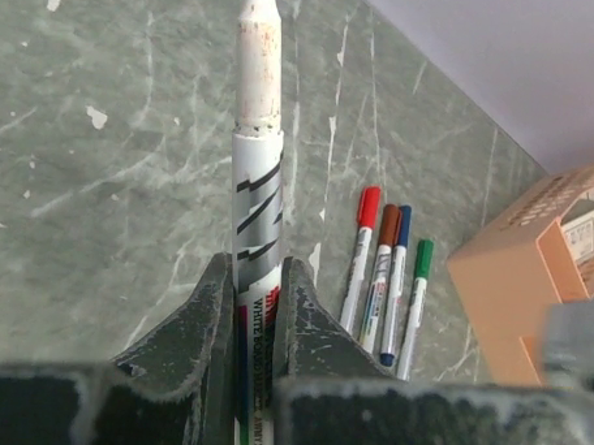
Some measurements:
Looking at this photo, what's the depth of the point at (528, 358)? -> 506 mm.
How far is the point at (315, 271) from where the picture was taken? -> 403 mm.
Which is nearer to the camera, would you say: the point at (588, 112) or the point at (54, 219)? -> The point at (54, 219).
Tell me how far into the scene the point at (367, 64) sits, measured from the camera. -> 524 mm.
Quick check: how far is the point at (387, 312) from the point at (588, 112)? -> 431 mm.
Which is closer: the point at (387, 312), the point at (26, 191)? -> The point at (26, 191).
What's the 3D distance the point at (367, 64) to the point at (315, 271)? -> 226 mm.
